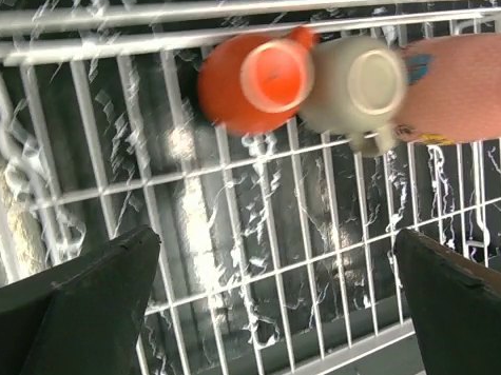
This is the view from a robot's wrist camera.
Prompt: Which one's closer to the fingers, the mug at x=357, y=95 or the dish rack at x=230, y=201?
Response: The mug sits closer.

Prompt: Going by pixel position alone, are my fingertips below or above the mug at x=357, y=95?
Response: The fingertips appear below the mug at x=357, y=95 in the camera image.

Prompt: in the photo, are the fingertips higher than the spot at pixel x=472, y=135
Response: No.

